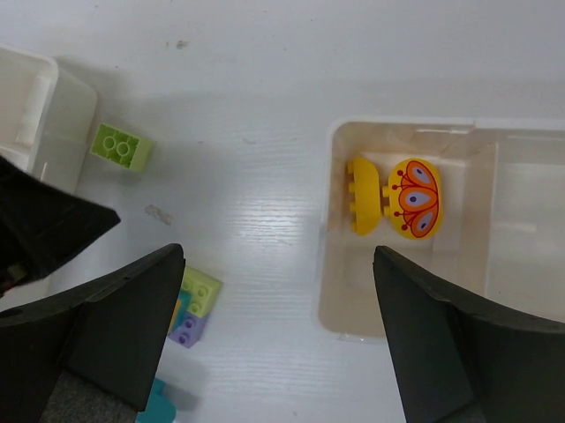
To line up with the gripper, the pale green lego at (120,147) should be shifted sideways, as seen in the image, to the right.
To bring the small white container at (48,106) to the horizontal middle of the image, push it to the right.
